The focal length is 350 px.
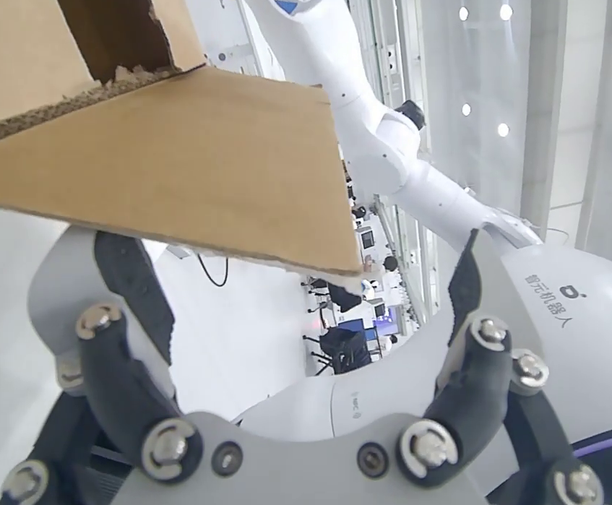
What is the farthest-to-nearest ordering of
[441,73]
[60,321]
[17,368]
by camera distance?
[441,73] → [17,368] → [60,321]

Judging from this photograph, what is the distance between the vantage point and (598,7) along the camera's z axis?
375.2cm

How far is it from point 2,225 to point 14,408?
0.464ft

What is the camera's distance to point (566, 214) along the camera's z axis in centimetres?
565.7

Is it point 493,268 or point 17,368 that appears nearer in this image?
point 493,268

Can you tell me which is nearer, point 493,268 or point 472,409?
point 472,409

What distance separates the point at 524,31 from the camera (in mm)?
4458

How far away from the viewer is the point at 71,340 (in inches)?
3.20

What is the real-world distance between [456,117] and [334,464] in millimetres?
7516

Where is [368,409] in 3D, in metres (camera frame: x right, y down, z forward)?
(0.086, 0.215, 0.494)

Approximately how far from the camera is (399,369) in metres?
0.506

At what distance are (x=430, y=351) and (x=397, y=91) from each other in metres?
6.932

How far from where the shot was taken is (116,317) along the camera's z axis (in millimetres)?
82

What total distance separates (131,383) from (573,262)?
51.2 centimetres

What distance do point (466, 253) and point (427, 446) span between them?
70 millimetres

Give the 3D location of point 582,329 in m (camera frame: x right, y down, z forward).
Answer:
(0.284, 0.081, 0.356)

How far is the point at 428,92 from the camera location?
6.232m

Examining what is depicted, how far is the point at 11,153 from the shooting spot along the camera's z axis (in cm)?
10.5

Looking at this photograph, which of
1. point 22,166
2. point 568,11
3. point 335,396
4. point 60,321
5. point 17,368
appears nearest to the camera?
point 60,321

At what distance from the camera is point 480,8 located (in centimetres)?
498.2

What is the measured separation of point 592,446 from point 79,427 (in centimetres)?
40.4

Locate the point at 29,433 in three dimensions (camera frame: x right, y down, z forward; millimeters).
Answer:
(-213, 140, 265)
